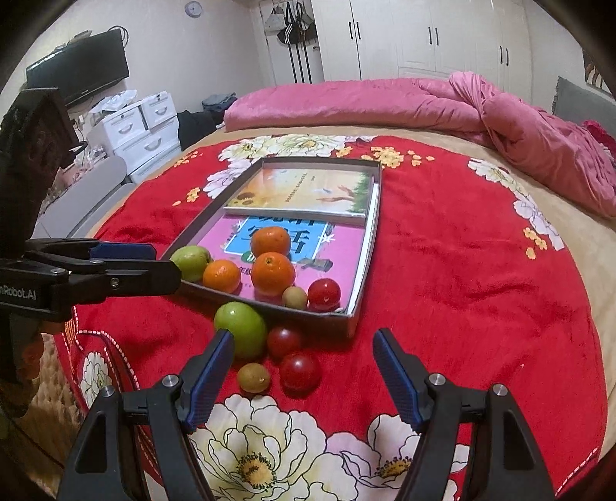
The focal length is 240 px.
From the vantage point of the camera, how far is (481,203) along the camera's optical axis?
0.27 m

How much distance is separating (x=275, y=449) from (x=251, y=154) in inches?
21.10

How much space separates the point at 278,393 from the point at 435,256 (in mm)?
208

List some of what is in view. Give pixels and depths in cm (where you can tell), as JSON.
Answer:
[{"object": "TV", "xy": [77, 69]}, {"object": "red flowered blanket", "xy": [462, 270], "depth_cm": 21.4}, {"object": "rumpled pink quilt", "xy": [385, 104], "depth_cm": 56.7}, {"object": "green apple", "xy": [241, 334], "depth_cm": 17.5}, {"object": "small brownish fruit", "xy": [253, 378], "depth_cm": 16.6}, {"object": "bed", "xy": [561, 229]}]

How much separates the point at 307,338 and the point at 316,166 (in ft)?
1.05

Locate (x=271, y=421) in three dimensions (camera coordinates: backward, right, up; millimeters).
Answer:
(-152, -26, -115)

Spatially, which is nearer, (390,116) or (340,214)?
(340,214)

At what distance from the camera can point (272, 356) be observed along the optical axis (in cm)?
18.8

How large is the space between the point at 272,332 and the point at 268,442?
9.1 cm

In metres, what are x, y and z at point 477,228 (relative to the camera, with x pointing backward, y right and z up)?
(-0.244, 0.225, 0.053)

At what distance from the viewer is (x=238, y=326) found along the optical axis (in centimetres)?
17.4

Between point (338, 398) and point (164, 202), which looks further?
point (164, 202)

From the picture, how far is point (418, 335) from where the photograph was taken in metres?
0.18

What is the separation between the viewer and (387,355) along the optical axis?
0.10 metres

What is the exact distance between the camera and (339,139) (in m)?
0.49

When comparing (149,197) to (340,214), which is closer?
(340,214)

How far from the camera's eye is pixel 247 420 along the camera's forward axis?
0.502ft

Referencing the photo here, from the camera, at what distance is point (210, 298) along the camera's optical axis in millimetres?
218
